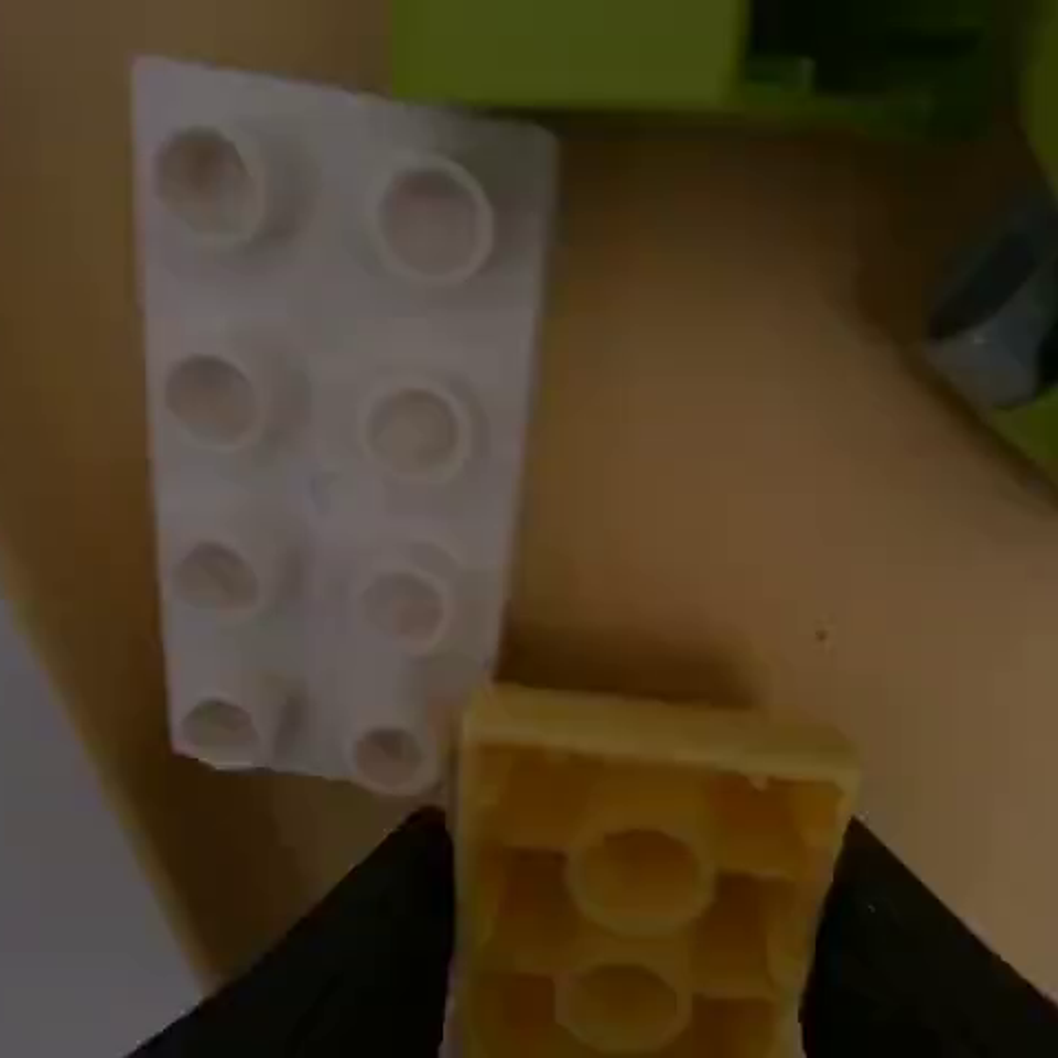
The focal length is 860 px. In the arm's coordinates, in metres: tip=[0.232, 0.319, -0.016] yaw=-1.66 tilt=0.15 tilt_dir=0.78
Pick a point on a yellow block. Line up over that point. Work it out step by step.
Yellow block: at (646, 876)
Spot straight below the gripper: (627, 849)
Offset right in the picture ≈ 0.004 m
Offset up in the picture ≈ 0.015 m, ignoring height (the point only appears below the landing spot because of the viewpoint)
Picture right, in the arm's axes = (cos(yaw), sin(yaw)) = (cos(-1.66), sin(-1.66)) = (-0.089, -0.996)
Picture up, in the arm's axes = (-sin(yaw), cos(yaw)) = (0.996, -0.089)
Move = offset right × picture right + offset up × picture up = 0.004 × (-0.089, -0.996) + 0.015 × (0.996, -0.089) = (0.015, -0.005) m
Goal = tip + move = (0.232, 0.319) + (0.015, -0.005) = (0.247, 0.314) m
Length of the move = √(0.015² + (-0.005)²) = 0.016 m
Lined up before moving (within 0.02 m)? 0.016 < 0.02, so yes
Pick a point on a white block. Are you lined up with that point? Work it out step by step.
White block: at (331, 430)
Spot straight below the gripper: (627, 849)
Offset right in the picture ≈ -0.025 m
Offset up in the picture ≈ 0.048 m
Picture right, in the arm's axes = (cos(yaw), sin(yaw)) = (cos(-1.66), sin(-1.66)) = (-0.089, -0.996)
Picture up, in the arm's axes = (-sin(yaw), cos(yaw)) = (0.996, -0.089)
Move = offset right × picture right + offset up × picture up = -0.025 × (-0.089, -0.996) + 0.048 × (0.996, -0.089) = (0.050, 0.021) m
Goal = tip + move = (0.232, 0.319) + (0.050, 0.021) = (0.282, 0.340) m
Length of the move = √(0.050² + 0.021²) = 0.054 m
Lined up (within 0.02 m)? 0.054 ≥ 0.02, so no
